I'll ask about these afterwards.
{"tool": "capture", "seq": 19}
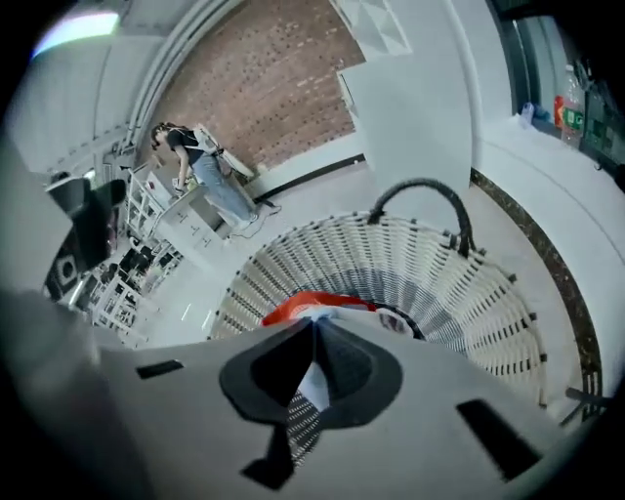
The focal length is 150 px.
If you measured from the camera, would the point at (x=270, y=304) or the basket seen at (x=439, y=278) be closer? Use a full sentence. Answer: Looking at the point at (x=270, y=304) and the basket seen at (x=439, y=278), the camera sits closer to the basket seen at (x=439, y=278).
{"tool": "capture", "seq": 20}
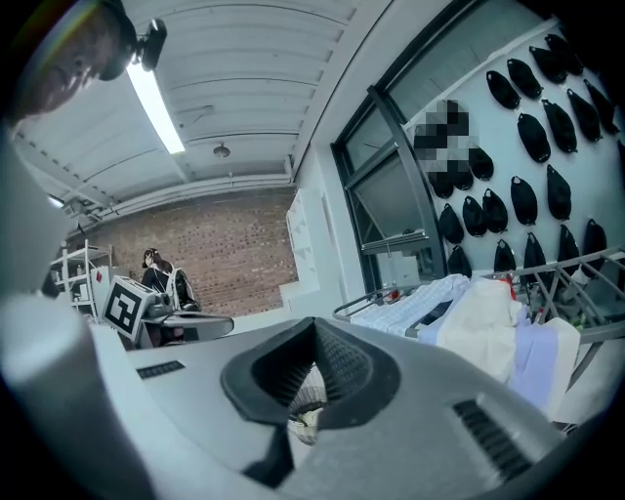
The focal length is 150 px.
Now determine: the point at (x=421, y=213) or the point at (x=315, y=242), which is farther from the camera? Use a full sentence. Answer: For the point at (x=421, y=213) versus the point at (x=315, y=242), the deeper object is the point at (x=315, y=242).
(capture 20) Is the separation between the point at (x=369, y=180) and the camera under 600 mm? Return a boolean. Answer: false
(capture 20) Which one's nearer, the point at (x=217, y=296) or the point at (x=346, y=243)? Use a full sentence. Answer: Looking at the point at (x=217, y=296) and the point at (x=346, y=243), the camera sits closer to the point at (x=346, y=243).
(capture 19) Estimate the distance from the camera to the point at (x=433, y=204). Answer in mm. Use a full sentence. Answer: The camera is separated from the point at (x=433, y=204) by 685 mm.
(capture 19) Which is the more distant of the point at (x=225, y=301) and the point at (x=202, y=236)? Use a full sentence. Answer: Given the point at (x=225, y=301) and the point at (x=202, y=236), the farther one from the lens is the point at (x=202, y=236).
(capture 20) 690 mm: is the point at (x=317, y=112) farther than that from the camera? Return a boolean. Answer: true
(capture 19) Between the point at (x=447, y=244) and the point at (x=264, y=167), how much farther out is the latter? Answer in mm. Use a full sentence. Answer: Relative to the camera, the point at (x=264, y=167) is deeper than the point at (x=447, y=244) by 1792 mm.
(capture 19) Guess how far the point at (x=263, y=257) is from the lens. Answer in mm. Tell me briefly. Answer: The point at (x=263, y=257) sits 302 mm from the camera.
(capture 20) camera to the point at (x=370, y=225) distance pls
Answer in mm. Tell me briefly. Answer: The depth of the point at (x=370, y=225) is 1770 mm.
